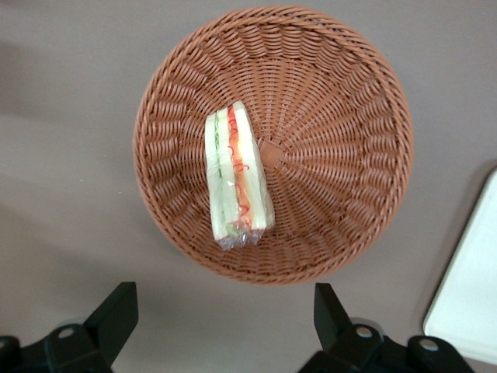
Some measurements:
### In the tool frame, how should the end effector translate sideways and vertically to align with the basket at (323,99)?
Right 9.5 cm and up 12.4 cm.

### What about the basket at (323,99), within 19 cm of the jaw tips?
No.

